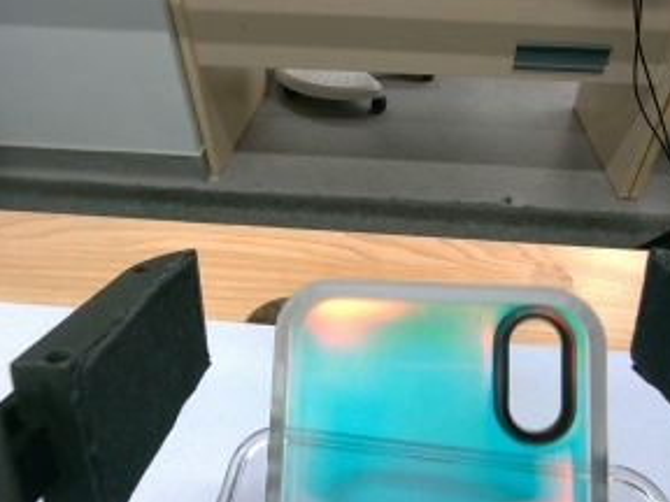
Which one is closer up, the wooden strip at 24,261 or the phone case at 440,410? the phone case
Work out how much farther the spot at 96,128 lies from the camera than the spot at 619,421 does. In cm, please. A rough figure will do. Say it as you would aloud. one hundred twenty-three centimetres
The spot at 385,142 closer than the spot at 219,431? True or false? false
